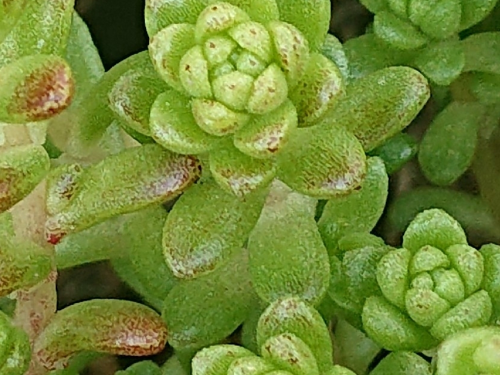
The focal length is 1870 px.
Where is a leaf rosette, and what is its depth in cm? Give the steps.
Pixel: (230, 121)
Edges: (48, 235), (411, 69)
Apparent size = sqrt((411 - 48)^2 + (235 - 69)^2) = 399 px
Physical size ≈ 2.1 cm
Depth = focal length * physical size / apparent size = 1870 * 2.1 / 399 = 9.8 cm
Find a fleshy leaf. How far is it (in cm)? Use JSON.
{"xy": [123, 187], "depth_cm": 9.8}
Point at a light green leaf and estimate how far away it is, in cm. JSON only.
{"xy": [288, 250], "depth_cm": 10.2}
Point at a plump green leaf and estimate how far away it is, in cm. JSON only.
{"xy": [100, 331], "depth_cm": 10.2}
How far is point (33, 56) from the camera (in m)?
0.096
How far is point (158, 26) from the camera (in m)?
0.097
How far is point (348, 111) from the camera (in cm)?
10.2
